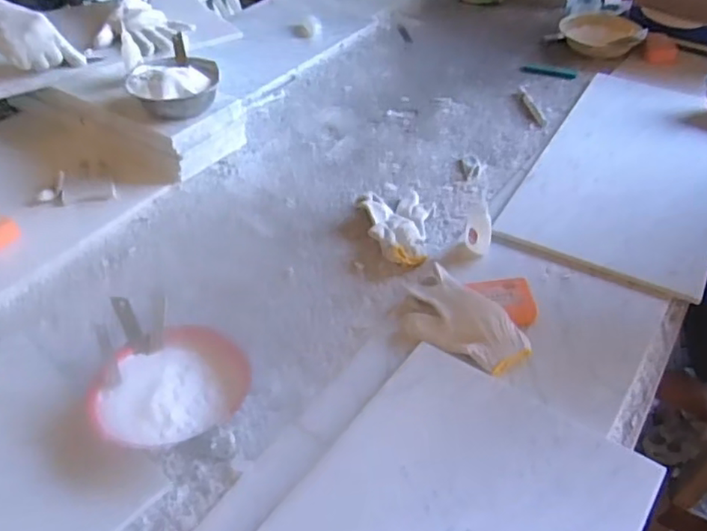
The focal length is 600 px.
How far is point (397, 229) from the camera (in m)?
0.896
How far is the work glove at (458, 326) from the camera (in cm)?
76.6
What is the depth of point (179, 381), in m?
0.656
